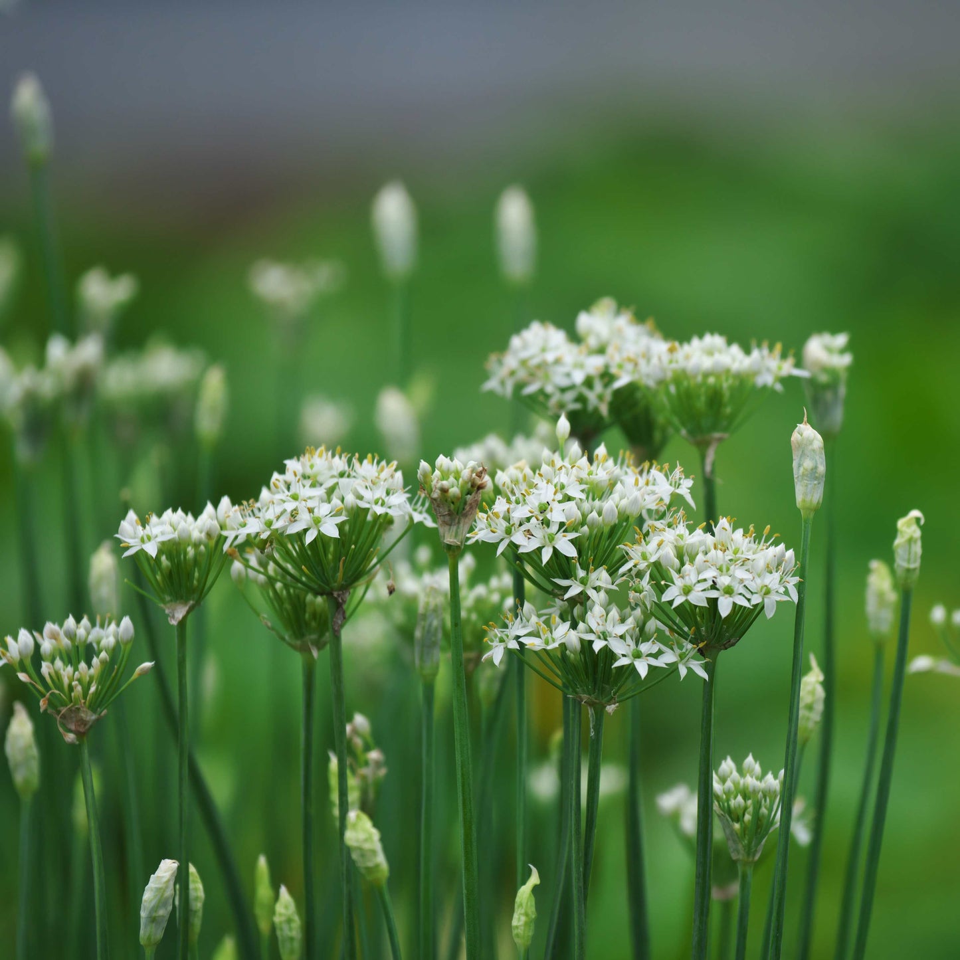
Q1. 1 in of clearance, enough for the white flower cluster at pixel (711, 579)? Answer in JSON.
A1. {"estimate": false}

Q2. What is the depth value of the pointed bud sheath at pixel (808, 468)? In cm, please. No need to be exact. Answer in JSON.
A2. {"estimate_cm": 33}

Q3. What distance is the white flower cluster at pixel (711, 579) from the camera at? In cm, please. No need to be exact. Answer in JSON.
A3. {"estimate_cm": 32}

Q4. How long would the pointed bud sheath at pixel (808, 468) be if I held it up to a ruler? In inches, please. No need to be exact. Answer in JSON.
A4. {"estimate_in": 1}

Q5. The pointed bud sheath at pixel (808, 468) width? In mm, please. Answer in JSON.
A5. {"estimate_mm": 7}

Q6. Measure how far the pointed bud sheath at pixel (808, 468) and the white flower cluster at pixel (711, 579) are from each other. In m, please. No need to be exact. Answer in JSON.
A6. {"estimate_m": 0.04}

